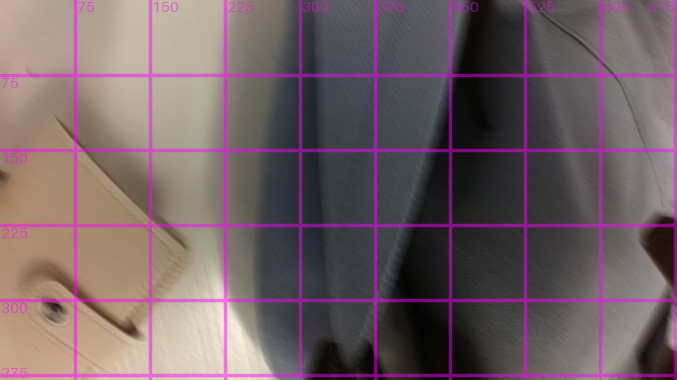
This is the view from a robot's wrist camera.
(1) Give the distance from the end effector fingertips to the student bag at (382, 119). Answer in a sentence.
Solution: The student bag at (382, 119) is located 6 centimetres from the end effector's fingertips.
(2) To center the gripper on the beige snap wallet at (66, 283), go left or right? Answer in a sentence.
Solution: Aligning the TCP with the beige snap wallet at (66, 283) requires a shift to the left.
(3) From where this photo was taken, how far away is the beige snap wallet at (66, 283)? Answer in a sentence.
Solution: The beige snap wallet at (66, 283) lies at roughly 11 centimetres from the camera.
